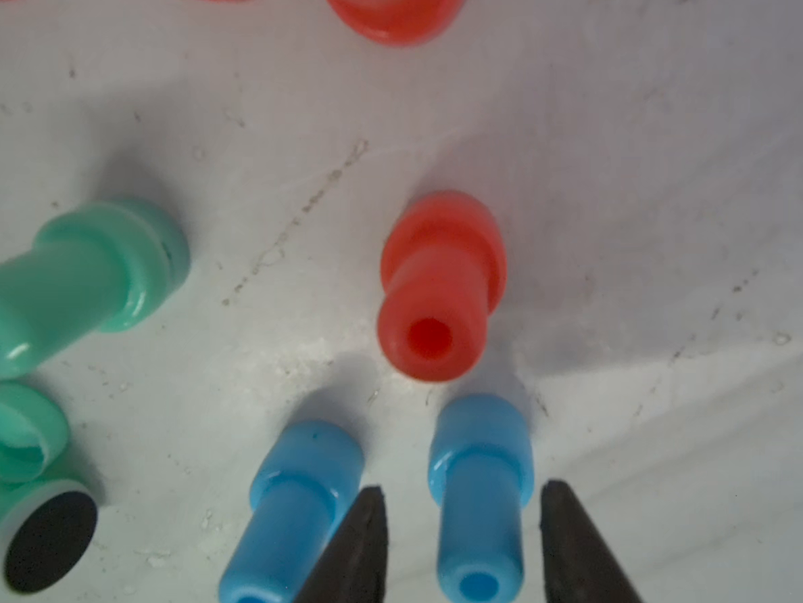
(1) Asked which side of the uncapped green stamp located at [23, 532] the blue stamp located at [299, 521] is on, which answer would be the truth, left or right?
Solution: Right
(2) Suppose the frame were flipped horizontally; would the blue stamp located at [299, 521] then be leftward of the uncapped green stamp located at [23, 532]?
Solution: Yes
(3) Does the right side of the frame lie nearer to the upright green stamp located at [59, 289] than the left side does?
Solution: No
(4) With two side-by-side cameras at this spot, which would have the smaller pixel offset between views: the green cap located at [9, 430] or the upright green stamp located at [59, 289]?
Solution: The green cap
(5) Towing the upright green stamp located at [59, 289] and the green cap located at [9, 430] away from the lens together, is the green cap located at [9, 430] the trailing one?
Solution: No
